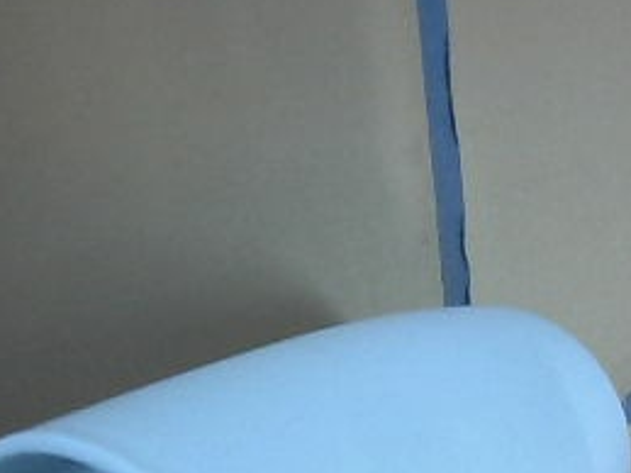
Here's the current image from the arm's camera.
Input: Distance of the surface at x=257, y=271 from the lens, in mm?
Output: 217
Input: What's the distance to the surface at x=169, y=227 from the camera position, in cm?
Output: 20
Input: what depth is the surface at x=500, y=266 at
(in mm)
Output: 271
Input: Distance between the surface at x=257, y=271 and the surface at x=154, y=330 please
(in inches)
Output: 1
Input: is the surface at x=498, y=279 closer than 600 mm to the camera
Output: Yes.
